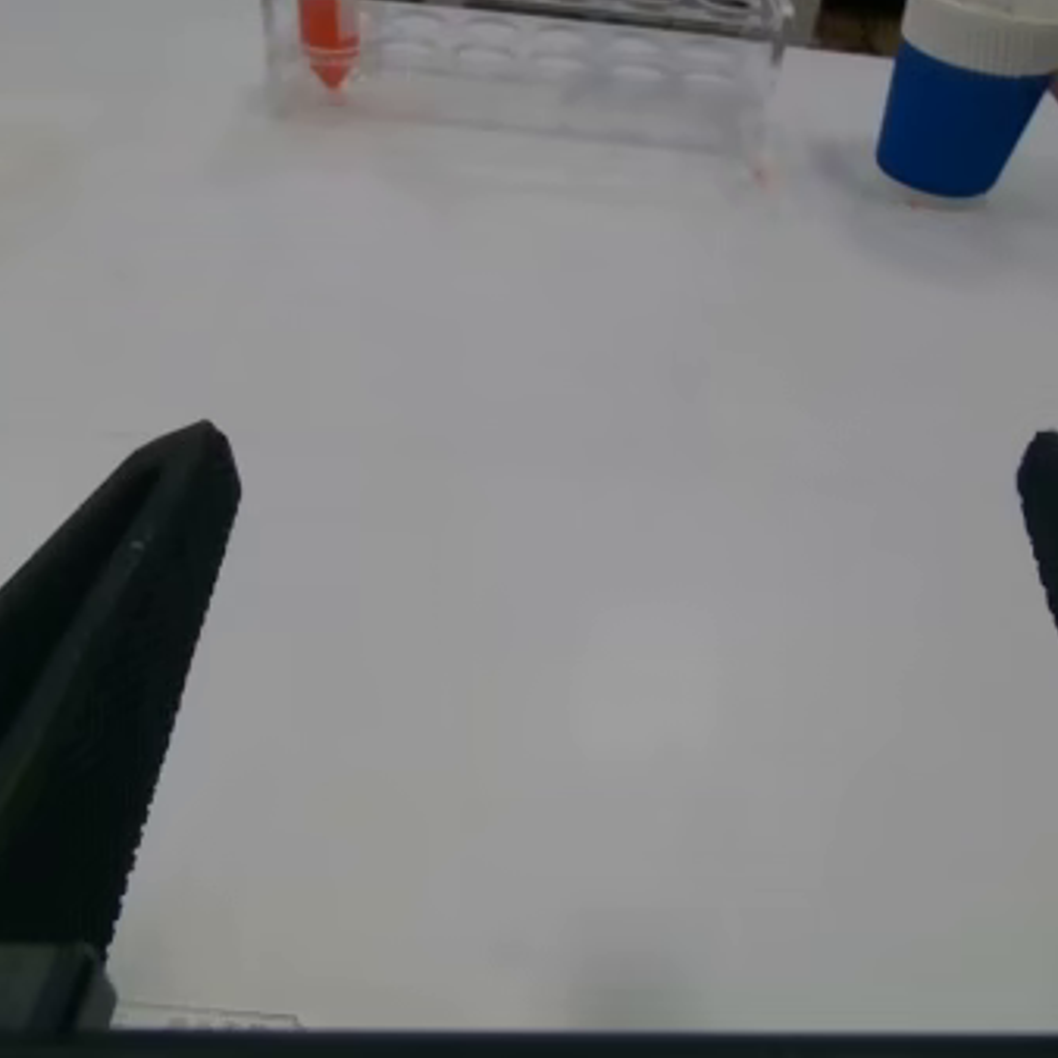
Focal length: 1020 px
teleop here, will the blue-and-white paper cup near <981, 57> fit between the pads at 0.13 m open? yes
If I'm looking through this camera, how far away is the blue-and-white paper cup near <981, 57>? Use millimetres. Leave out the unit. 431
